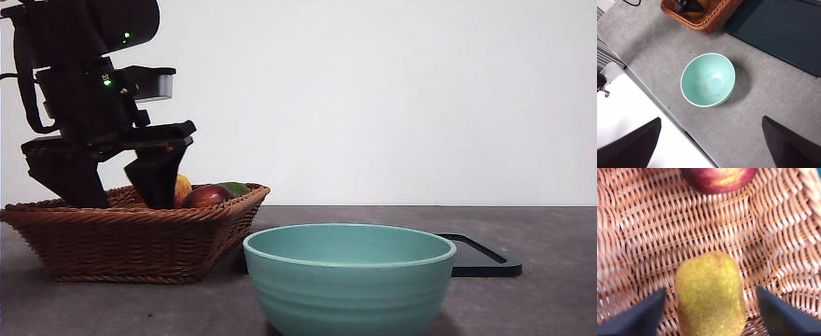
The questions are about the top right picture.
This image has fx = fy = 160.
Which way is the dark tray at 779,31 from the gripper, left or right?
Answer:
From what I can see, right.
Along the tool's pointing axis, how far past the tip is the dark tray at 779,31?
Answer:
It's 0.279 meters.
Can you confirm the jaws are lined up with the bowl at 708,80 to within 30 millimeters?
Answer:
no
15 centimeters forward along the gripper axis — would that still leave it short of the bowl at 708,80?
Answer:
yes
